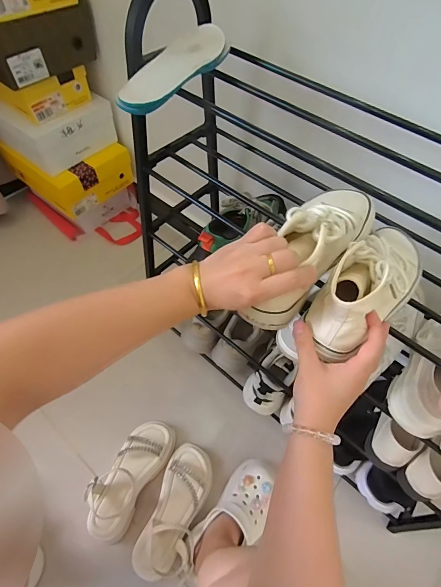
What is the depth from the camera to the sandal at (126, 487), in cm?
69.9
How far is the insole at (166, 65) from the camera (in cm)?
44.2
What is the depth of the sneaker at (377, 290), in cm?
37.8
